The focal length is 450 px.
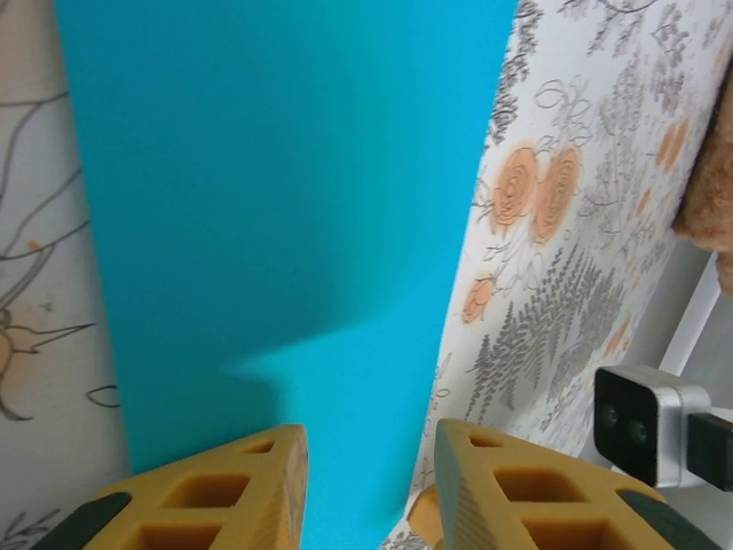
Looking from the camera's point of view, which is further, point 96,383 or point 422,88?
point 422,88

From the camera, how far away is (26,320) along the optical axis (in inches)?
2.22

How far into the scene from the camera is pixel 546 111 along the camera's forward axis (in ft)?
0.473

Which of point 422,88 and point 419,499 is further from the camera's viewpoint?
point 419,499

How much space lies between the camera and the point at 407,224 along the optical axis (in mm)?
108

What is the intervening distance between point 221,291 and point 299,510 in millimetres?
47

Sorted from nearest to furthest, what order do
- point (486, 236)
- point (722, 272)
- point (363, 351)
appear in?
point (363, 351) < point (486, 236) < point (722, 272)

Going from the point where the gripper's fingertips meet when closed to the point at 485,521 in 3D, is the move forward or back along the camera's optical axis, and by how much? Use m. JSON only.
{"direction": "back", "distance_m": 0.035}

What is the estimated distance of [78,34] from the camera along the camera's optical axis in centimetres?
4.9

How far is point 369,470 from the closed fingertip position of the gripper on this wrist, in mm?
54

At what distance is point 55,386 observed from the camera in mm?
62

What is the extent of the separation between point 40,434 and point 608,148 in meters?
0.227

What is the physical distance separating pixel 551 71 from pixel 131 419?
0.142 meters

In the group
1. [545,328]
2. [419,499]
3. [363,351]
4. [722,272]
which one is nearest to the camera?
[363,351]

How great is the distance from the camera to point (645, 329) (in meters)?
0.607

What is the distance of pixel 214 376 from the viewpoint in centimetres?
8.0

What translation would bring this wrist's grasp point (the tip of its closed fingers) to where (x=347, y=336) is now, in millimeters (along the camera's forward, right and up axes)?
(12, -5, 21)

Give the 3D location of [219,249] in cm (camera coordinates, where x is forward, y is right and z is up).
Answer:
(7.1, -2.2, 0.4)

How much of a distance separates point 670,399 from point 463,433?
132 mm

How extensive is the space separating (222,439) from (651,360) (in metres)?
0.671

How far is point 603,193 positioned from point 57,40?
0.773 feet

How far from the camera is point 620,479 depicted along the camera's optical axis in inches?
2.60

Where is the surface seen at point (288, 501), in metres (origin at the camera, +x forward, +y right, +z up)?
(0.076, -0.012, -0.038)

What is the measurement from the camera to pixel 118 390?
68 mm

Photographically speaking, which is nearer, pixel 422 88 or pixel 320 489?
pixel 422 88

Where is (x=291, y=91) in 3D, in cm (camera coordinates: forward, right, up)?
(7.1, -1.1, 2.9)

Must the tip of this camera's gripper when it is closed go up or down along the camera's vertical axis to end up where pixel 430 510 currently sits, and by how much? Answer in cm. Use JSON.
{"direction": "down", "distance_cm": 6.3}
